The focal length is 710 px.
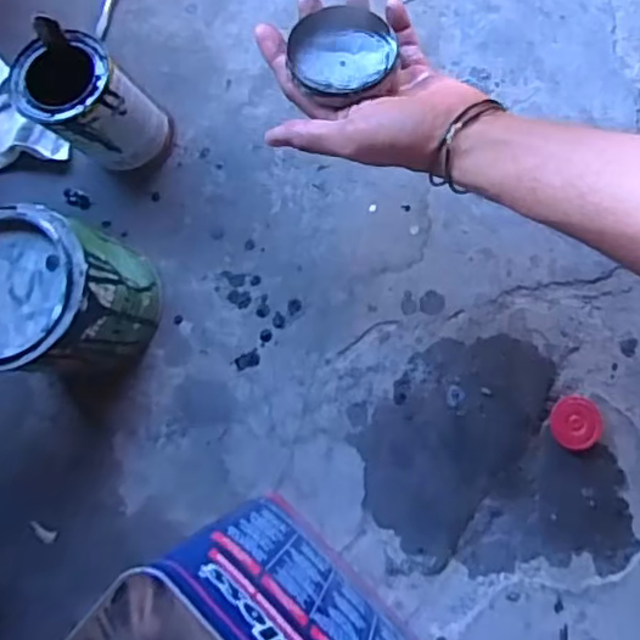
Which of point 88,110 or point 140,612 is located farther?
point 88,110

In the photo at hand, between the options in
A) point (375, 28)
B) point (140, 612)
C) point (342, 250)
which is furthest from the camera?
point (342, 250)

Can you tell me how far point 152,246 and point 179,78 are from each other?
155mm

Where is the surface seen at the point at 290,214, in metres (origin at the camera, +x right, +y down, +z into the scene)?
(-0.023, -0.094, 0.611)

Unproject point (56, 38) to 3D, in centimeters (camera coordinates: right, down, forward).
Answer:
(-18.8, -20.5, 50.8)

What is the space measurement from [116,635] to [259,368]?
0.269m

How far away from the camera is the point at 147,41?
65.0cm

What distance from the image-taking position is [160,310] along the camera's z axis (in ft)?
2.029

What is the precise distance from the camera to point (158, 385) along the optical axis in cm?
61.4

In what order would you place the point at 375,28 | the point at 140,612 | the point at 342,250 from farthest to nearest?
the point at 342,250 → the point at 375,28 → the point at 140,612

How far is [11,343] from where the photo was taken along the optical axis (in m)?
0.507

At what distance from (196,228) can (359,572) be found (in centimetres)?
29.8

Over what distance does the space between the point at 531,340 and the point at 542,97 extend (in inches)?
8.24

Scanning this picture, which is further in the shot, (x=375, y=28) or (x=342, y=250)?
(x=342, y=250)

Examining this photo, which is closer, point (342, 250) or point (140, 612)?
point (140, 612)

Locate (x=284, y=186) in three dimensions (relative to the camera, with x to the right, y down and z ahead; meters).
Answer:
(-0.029, -0.119, 0.613)

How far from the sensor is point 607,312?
22.05 inches

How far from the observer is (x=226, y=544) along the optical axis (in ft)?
1.405

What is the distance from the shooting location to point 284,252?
1.996 feet

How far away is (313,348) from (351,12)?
26.8 centimetres

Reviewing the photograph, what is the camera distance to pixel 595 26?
0.572m

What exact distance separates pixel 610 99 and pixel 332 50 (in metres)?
0.264

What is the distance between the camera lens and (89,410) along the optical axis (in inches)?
24.72
